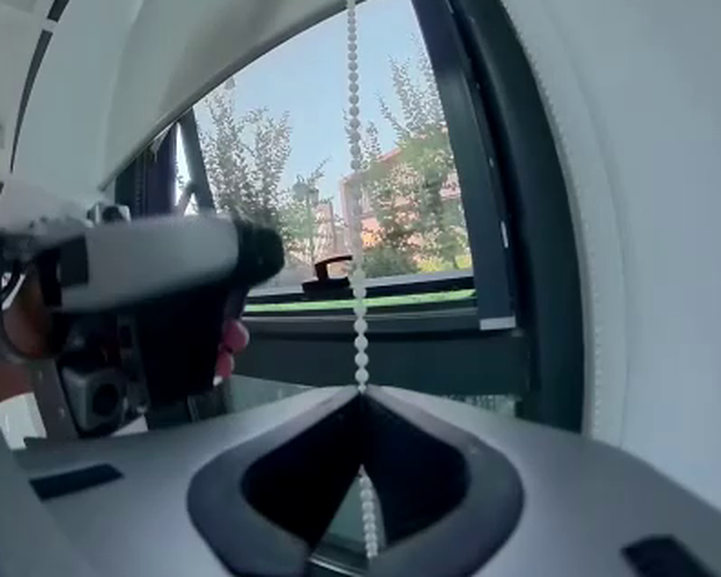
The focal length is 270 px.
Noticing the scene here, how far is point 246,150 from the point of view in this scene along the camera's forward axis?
1.928 ft

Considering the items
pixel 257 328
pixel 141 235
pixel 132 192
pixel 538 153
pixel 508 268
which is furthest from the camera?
pixel 132 192

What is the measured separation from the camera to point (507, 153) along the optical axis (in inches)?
7.97

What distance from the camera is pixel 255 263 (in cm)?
9.8

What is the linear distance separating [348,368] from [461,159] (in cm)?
26.2

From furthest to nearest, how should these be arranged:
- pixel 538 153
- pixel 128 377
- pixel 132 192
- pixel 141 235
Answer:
1. pixel 132 192
2. pixel 538 153
3. pixel 128 377
4. pixel 141 235

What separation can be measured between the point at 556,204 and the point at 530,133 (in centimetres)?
6.0

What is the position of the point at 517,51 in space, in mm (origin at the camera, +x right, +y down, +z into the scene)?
(137, -198, 162)

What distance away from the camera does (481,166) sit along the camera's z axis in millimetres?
225

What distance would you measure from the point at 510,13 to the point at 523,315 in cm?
27.8

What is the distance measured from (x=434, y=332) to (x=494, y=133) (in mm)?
204

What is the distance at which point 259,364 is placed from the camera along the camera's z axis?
15.37 inches

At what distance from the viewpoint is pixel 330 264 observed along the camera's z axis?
58.8cm

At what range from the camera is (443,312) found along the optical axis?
0.270 meters

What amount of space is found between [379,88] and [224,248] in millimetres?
506

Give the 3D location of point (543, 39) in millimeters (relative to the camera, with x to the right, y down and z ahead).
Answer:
(129, -168, 120)

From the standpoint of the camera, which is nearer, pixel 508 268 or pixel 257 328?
pixel 508 268

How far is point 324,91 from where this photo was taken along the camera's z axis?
47.3cm

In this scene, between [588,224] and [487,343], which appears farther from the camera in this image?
[487,343]

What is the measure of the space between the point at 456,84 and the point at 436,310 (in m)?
0.233

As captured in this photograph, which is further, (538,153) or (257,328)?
(257,328)

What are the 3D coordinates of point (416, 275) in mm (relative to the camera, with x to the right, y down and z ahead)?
(107, -23, 520)

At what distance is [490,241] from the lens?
0.232m
